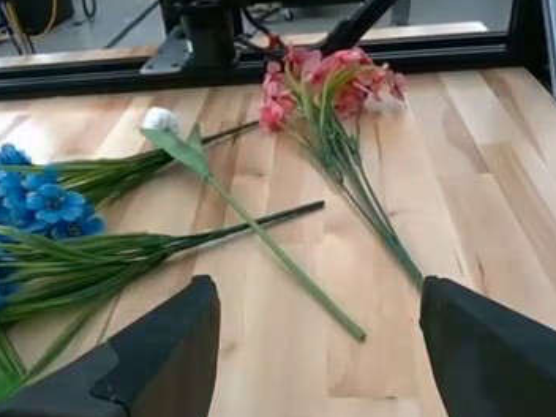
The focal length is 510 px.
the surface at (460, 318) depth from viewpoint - 3.4in
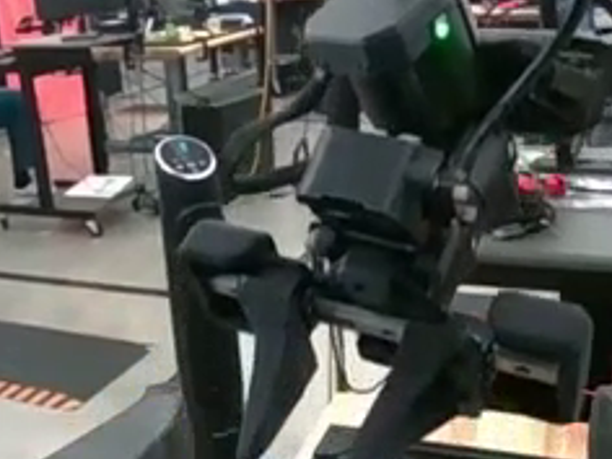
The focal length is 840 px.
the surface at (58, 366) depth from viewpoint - 116.0in
